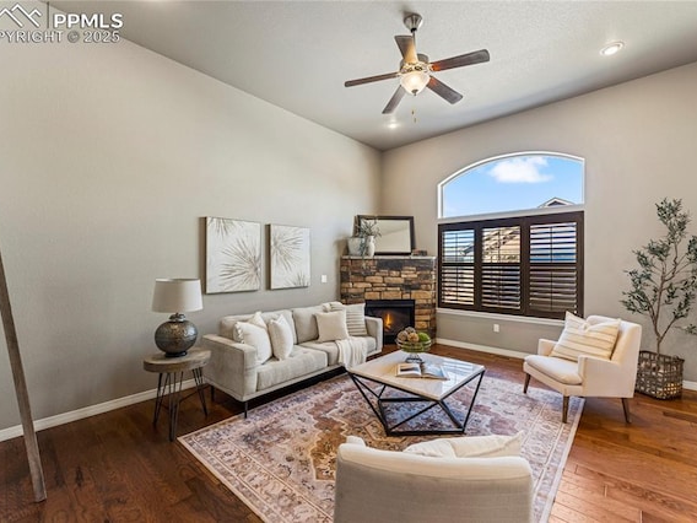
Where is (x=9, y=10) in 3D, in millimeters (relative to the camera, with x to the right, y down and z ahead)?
(-2672, -1984, 2670)

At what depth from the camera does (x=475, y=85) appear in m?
3.86

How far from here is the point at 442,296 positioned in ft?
18.0

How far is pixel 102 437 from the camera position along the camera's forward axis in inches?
105

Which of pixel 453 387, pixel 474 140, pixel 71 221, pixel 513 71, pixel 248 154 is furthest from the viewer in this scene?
pixel 474 140

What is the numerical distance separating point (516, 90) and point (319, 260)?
11.6ft

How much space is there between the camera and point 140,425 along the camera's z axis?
2848mm

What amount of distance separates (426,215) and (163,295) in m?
4.26

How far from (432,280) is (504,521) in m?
4.58

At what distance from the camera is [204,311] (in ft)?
12.4

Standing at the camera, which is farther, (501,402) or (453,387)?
(501,402)

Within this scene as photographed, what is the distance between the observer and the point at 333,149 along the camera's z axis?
5364mm

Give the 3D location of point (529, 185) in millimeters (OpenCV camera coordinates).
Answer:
(2646, -1099, 4582)

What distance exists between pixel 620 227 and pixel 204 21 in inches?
197

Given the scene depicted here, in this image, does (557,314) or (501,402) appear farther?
(557,314)

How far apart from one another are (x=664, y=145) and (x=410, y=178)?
3.43 meters

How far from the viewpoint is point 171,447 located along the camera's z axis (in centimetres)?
250

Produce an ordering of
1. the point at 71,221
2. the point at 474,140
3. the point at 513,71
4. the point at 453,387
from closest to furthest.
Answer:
1. the point at 453,387
2. the point at 71,221
3. the point at 513,71
4. the point at 474,140

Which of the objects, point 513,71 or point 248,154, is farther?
point 248,154

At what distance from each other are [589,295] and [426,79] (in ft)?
11.3

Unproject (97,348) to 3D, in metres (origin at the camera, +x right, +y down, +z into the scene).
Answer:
(-2.31, 0.80, 3.08)

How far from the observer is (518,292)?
4.60m

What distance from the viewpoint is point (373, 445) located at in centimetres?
244
